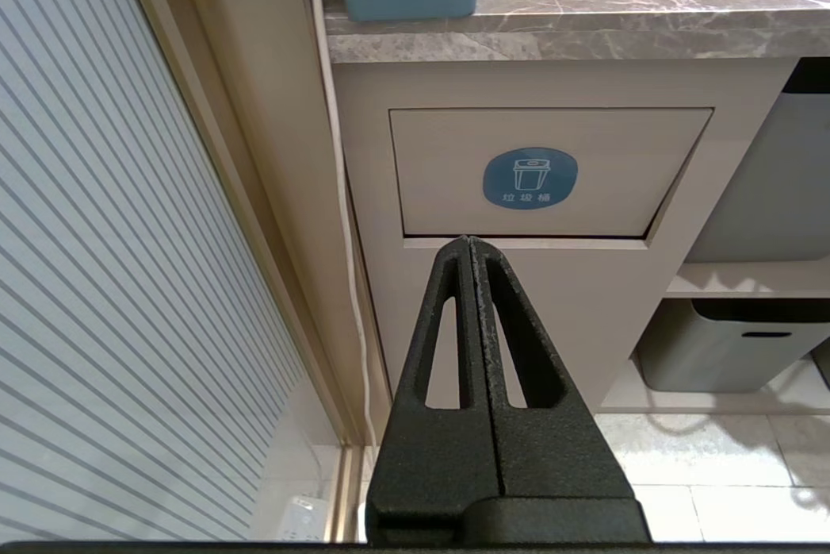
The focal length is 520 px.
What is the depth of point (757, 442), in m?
1.045
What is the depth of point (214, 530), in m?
0.444
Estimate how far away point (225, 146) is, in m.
0.402
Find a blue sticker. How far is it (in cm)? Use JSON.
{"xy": [531, 174], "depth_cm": 55.9}
